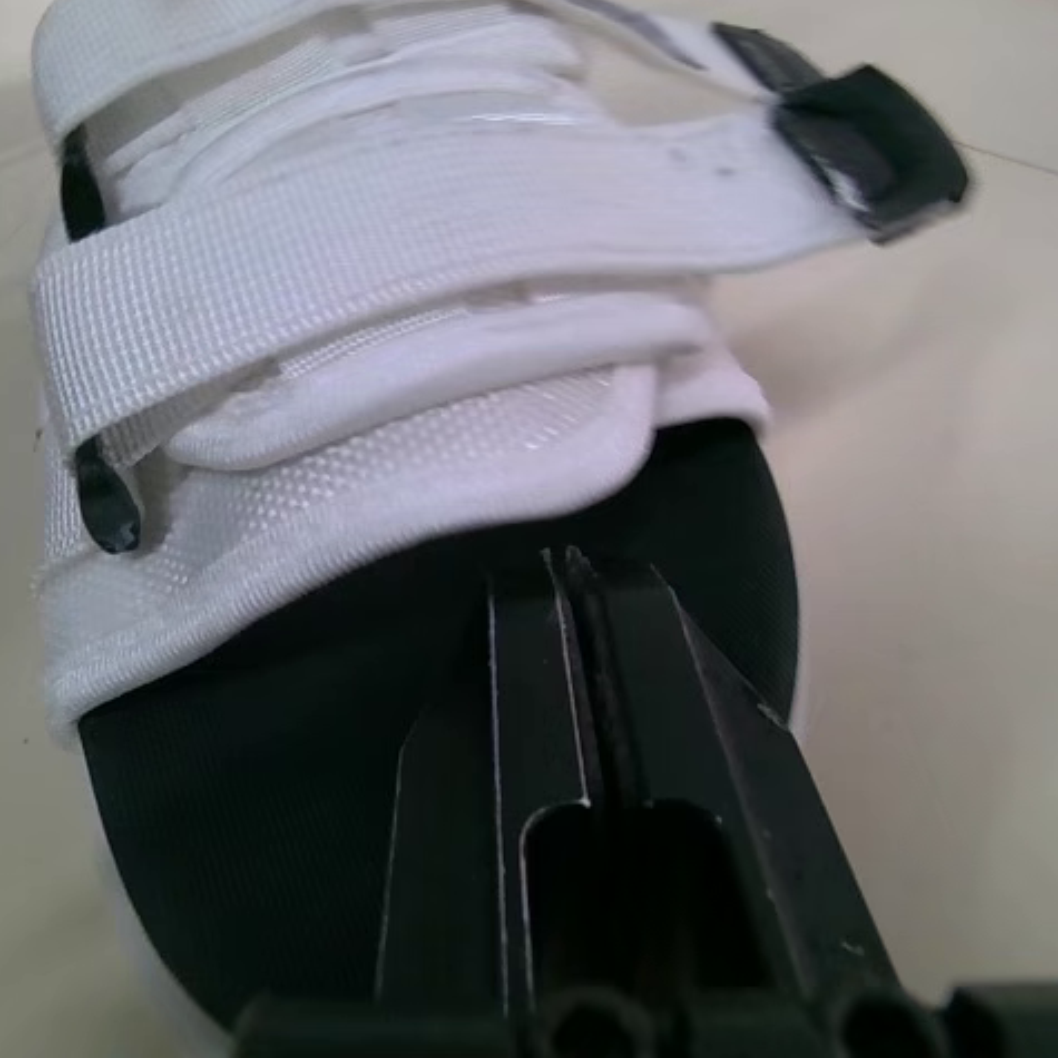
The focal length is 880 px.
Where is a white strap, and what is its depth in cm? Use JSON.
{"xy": [217, 283], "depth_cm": 9.4}
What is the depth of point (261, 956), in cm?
8.2
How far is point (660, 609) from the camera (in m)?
0.08
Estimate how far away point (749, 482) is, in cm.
11.1
